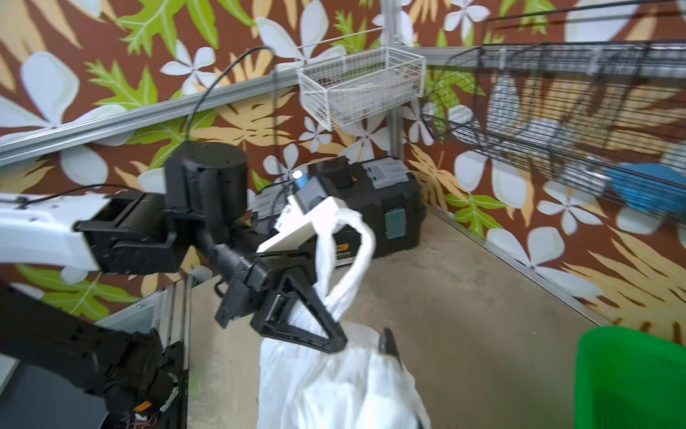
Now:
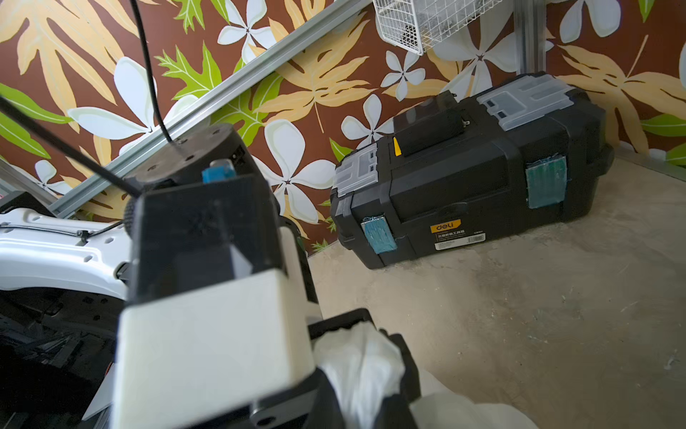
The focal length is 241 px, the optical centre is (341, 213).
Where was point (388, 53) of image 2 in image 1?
[306, 118]
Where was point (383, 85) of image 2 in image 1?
[300, 139]
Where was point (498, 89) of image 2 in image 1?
[374, 162]
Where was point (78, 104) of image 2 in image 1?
out of view
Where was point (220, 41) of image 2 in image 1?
[163, 70]
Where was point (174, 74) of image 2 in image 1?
[103, 82]
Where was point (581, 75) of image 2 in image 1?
[419, 163]
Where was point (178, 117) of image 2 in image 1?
[96, 122]
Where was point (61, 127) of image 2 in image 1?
out of view
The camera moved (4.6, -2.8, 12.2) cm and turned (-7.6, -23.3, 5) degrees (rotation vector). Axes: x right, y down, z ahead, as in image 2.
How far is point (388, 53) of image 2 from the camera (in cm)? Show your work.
In image 1: (306, 118)
Lens distortion: small, but non-square pixels can throw off triangulation
Depth by eye ≈ 48.5 cm
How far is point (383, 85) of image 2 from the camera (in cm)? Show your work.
In image 1: (300, 139)
Lens distortion: small, but non-square pixels can throw off triangulation
Depth by eye ≈ 51.6 cm
